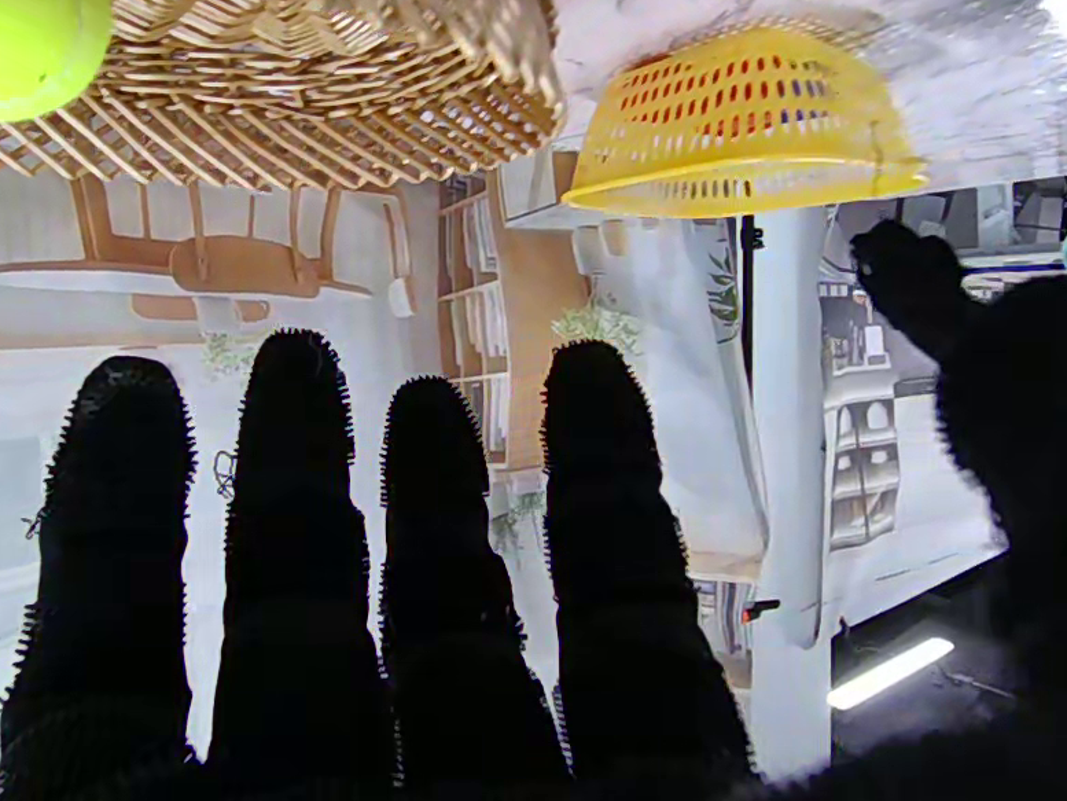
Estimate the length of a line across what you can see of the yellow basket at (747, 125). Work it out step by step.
True size: about 15.1 cm
Edge pixels: (585, 141), (890, 103)
Size in the image = sqrt((890 - 585)^2 + (141 - 103)^2) = 307 px
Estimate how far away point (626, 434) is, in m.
0.12
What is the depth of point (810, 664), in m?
2.13
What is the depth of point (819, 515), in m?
2.23
